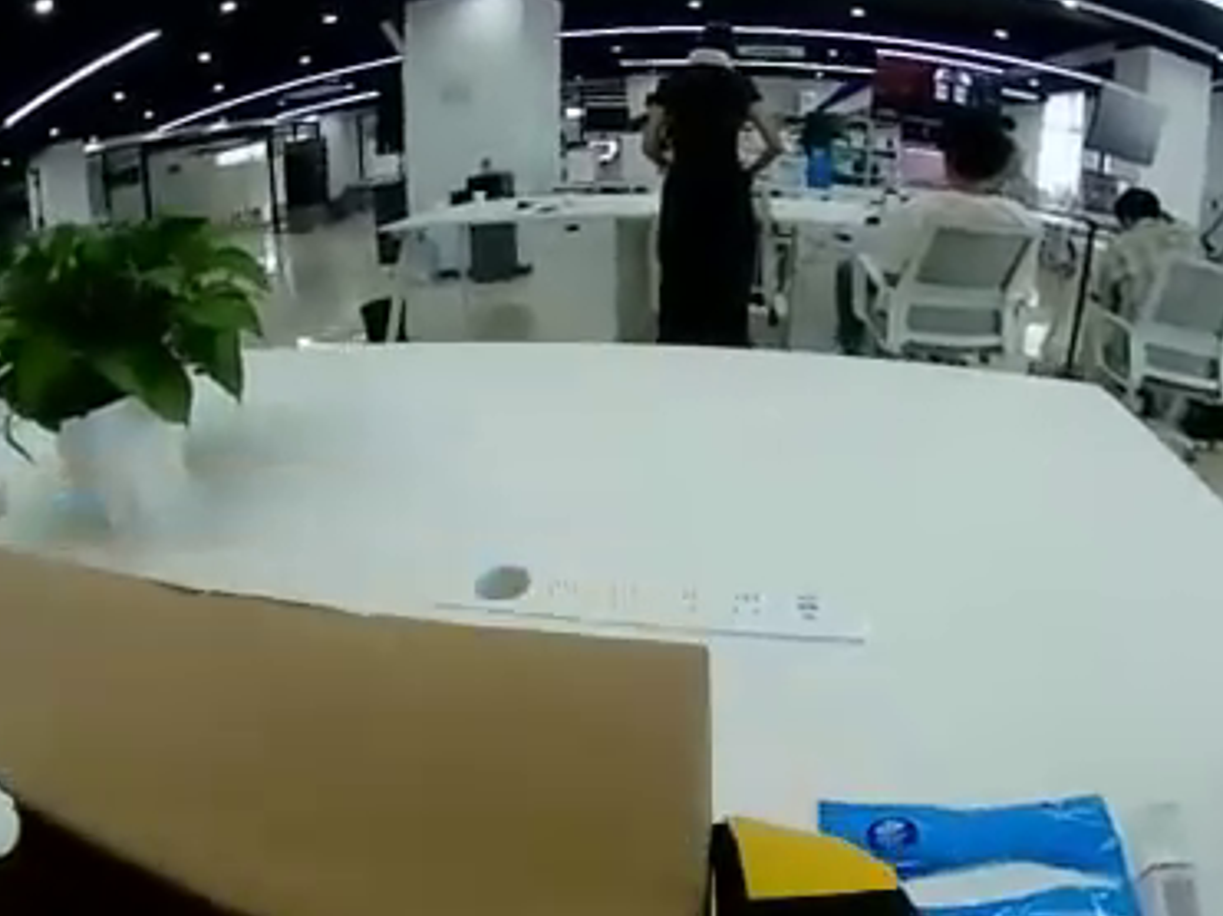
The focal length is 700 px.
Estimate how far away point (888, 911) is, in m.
0.08
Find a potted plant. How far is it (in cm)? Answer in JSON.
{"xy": [146, 304], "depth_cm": 46.8}
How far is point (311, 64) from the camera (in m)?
4.61
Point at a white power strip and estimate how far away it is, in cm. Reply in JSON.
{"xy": [651, 607], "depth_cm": 46.0}
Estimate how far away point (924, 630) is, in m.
0.44
